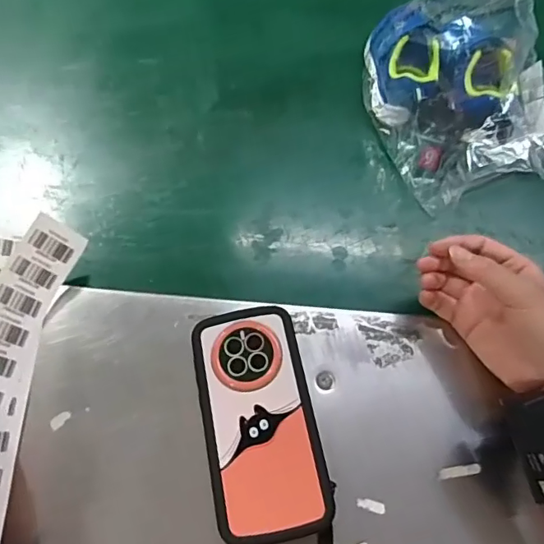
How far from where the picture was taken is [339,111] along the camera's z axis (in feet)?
1.80

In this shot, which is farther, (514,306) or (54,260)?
(54,260)

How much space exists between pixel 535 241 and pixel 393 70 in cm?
22.4

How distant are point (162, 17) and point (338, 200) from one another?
320 millimetres

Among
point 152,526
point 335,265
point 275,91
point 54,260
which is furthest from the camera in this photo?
point 275,91

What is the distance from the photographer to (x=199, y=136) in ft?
1.73

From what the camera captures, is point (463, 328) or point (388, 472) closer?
point (388, 472)

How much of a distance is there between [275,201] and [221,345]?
0.17 m

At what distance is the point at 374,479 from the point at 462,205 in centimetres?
28.2

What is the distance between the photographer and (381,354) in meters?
0.42

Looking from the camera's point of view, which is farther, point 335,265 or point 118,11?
point 118,11

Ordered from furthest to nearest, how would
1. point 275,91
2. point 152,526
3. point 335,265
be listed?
point 275,91 → point 335,265 → point 152,526

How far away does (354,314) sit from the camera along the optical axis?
435mm

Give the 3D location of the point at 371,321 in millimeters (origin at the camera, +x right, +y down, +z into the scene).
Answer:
(85, 42, 434)

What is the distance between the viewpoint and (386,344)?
42.5 centimetres

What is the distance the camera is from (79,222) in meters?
0.48

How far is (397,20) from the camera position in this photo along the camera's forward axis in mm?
543

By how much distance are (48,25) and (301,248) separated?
424 millimetres

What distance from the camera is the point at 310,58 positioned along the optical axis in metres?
0.59

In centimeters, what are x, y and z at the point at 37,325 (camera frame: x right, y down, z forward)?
(-19.4, 4.3, 40.9)

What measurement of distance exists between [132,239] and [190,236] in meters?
0.06

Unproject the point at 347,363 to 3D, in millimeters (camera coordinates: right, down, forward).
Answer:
(61, 74, 416)

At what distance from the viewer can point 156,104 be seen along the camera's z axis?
54.4 cm
